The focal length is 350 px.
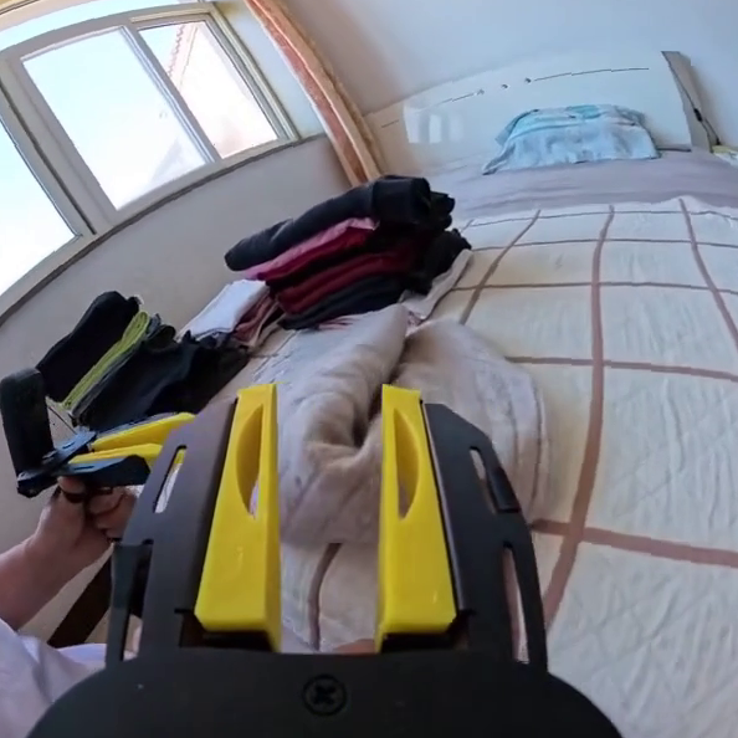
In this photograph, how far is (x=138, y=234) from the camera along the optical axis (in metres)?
1.16

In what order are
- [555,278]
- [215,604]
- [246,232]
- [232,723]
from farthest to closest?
[246,232] > [555,278] > [215,604] > [232,723]

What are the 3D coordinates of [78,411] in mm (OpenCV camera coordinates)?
(-739, 77, 697)

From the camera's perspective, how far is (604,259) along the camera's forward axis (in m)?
0.51

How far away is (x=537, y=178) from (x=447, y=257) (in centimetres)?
89.7

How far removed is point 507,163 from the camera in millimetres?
1430

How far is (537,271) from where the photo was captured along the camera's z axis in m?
0.53

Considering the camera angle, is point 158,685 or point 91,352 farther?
point 91,352

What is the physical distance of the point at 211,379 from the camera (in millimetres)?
632

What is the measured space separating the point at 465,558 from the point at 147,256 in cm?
151.8

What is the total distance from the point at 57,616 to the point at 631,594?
169.9 centimetres

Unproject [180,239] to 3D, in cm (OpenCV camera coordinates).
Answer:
(-76.3, -57.2, 129.7)

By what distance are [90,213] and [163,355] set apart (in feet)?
3.53

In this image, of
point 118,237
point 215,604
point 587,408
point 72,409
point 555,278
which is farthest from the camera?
point 118,237

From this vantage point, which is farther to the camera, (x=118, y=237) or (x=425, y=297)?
(x=118, y=237)

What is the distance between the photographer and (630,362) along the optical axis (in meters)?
0.30

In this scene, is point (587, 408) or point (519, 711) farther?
point (587, 408)

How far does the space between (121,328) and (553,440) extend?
38.91 inches

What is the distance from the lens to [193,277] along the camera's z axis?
133.9 cm

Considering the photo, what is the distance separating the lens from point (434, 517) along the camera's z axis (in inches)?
2.90

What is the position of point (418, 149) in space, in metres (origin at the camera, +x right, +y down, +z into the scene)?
(0.323, -1.372, 1.987)

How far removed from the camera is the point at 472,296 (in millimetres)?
532

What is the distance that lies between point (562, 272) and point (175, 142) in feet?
6.12
